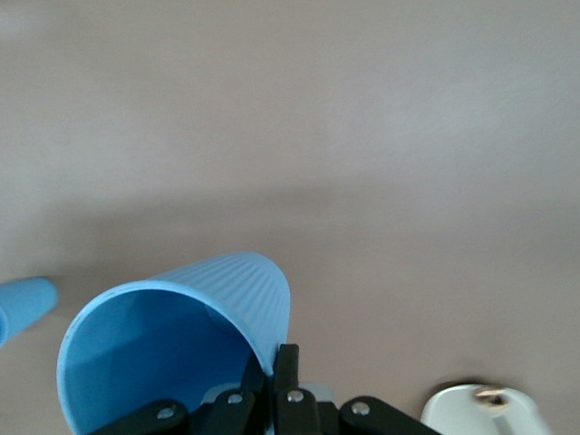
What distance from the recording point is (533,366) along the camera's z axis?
0.494 meters

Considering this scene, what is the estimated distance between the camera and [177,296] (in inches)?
8.34

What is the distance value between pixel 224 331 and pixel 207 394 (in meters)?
0.070

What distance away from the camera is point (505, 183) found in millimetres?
466

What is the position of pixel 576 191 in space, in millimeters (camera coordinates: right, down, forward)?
(338, -31, 454)

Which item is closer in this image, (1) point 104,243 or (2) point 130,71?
(2) point 130,71

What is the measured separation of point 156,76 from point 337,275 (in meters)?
0.355

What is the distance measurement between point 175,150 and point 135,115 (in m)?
0.072

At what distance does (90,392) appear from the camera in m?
0.153

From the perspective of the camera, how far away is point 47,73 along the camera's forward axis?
21.63 inches

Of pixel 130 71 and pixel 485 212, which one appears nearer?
pixel 485 212

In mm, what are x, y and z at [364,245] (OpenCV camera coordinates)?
(96, 36, 511)

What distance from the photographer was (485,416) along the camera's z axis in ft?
1.428

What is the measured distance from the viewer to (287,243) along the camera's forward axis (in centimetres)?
52.9

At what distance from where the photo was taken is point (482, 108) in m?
0.459

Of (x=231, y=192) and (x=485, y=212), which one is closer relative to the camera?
(x=485, y=212)

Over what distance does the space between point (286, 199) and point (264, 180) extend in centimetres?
3.8

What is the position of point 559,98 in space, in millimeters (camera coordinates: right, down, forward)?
(309, -137, 442)

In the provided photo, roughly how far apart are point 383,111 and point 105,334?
411 millimetres

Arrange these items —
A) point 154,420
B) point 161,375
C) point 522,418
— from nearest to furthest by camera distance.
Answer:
point 154,420, point 161,375, point 522,418

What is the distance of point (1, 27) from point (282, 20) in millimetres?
392

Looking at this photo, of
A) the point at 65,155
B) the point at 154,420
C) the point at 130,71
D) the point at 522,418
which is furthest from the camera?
the point at 65,155

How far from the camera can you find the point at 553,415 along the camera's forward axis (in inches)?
19.67
